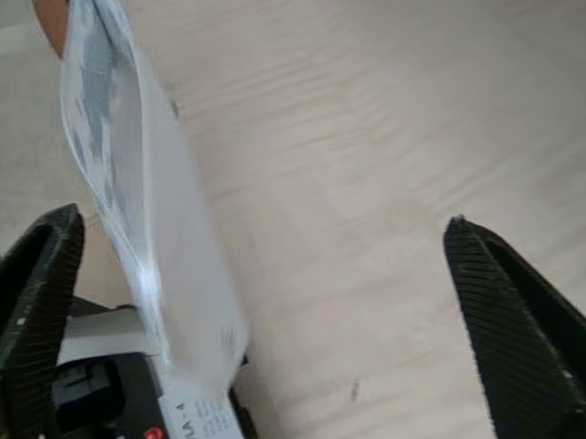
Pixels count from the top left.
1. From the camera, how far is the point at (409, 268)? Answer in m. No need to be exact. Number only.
0.32
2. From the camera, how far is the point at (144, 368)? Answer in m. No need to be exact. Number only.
0.87
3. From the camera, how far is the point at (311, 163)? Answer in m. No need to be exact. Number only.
0.37
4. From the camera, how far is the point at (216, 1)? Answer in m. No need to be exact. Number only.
0.46
